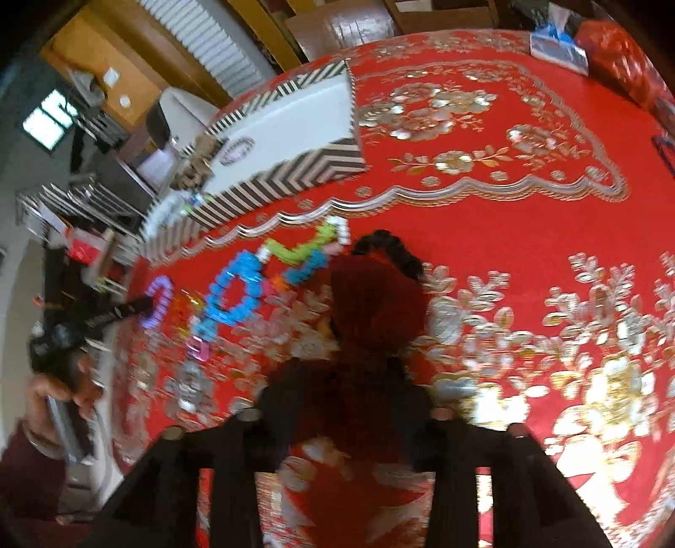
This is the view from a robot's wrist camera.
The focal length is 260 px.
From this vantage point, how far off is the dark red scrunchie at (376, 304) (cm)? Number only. 10.4
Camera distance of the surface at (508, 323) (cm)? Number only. 11.7
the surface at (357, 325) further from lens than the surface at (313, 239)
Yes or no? No.
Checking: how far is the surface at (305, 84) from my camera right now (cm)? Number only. 27.7
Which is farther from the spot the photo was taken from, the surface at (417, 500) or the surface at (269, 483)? surface at (269, 483)
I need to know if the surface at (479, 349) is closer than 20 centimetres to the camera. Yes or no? Yes.
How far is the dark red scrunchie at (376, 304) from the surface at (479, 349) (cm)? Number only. 6.4
